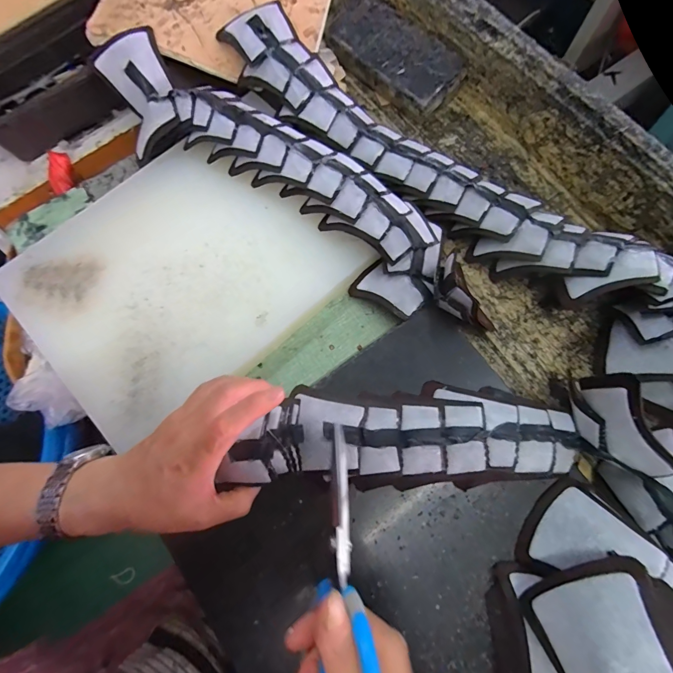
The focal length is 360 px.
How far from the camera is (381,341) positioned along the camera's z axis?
0.330m

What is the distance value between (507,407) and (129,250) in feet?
1.290

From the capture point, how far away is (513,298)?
0.369m

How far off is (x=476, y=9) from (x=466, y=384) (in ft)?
1.297

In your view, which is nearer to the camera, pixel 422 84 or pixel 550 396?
pixel 550 396

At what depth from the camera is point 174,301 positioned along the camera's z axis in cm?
36.2

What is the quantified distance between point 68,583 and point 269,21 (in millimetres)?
744

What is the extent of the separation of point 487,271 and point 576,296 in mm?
89

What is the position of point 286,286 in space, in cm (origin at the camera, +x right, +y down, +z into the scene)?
(-4.8, -4.7, 35.7)

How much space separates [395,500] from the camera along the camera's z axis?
28.4 centimetres

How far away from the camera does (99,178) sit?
440mm

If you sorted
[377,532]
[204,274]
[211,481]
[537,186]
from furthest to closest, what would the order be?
[537,186] → [204,274] → [377,532] → [211,481]

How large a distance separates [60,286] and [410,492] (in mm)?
386

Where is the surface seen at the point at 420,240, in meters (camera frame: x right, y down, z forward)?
(0.078, -0.087, 0.334)

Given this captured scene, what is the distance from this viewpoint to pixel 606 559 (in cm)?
21.4

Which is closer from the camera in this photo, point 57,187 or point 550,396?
point 550,396

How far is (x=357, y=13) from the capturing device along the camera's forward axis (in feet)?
1.477

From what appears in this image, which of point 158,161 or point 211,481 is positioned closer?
point 211,481

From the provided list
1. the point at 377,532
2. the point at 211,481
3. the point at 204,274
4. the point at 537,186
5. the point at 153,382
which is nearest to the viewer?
the point at 211,481

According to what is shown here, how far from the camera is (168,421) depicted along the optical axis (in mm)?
246

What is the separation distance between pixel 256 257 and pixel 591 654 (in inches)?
15.11

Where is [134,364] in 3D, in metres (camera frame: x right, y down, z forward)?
(-0.186, 0.027, 0.339)

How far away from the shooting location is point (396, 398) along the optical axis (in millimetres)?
305
